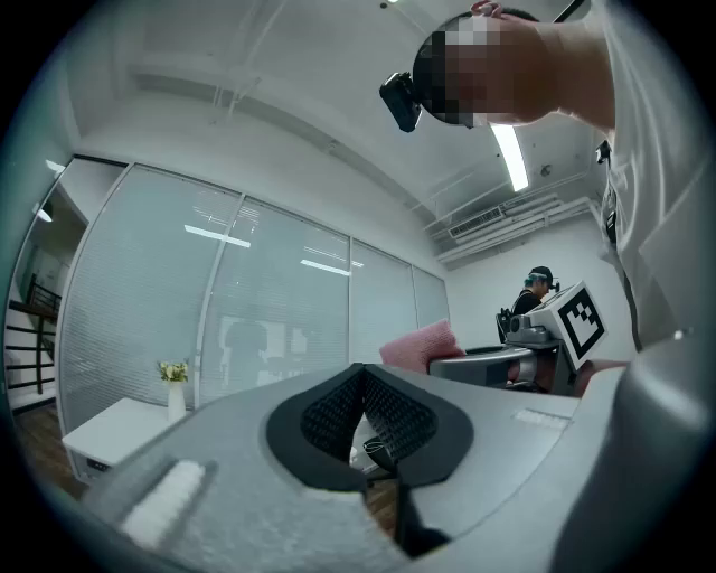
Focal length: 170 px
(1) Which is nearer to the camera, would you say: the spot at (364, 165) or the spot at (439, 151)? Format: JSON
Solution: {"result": "spot at (439, 151)"}
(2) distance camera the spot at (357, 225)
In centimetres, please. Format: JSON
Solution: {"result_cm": 187}
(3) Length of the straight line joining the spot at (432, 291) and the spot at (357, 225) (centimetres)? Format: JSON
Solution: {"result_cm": 161}
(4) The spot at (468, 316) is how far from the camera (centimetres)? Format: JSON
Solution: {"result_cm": 260}
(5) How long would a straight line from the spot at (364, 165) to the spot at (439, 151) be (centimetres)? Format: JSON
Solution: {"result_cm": 101}
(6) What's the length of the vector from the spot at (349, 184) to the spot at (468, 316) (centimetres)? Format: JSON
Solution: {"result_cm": 279}
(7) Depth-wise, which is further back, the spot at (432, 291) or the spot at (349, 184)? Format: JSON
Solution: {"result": "spot at (432, 291)"}
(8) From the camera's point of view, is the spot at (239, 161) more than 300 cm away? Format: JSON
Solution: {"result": false}
